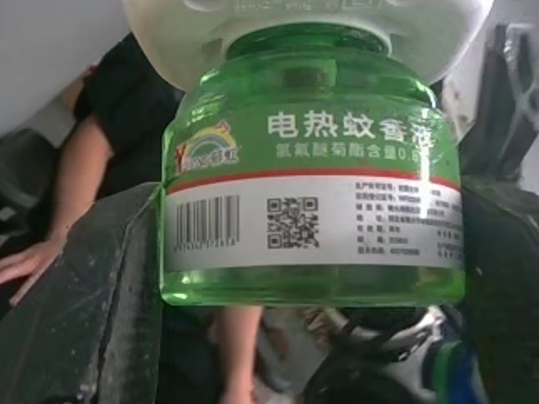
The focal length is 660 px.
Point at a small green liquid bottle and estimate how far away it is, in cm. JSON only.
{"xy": [312, 164], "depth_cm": 8.1}
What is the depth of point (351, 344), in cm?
35.0
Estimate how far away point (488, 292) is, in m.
0.08
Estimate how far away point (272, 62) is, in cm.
8.7
